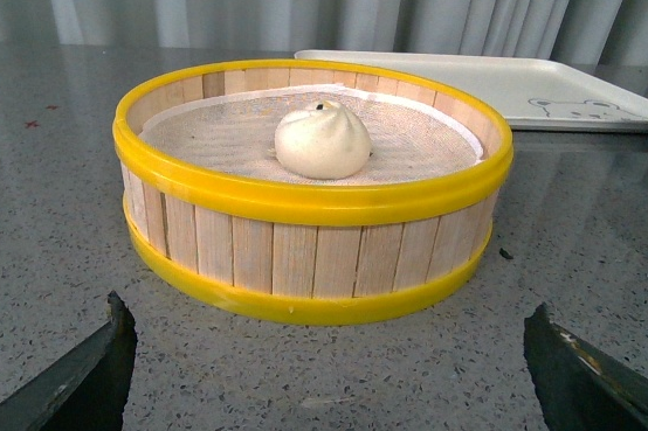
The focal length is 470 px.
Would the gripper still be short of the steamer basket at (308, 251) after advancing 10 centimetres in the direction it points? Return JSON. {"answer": false}
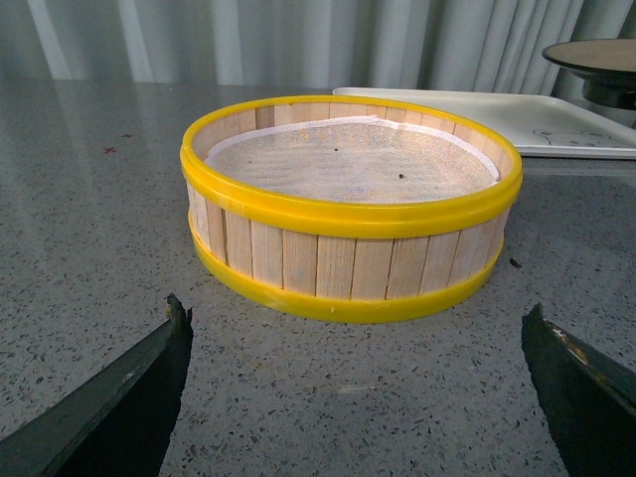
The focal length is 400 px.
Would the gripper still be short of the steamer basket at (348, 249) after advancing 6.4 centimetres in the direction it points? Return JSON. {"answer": true}
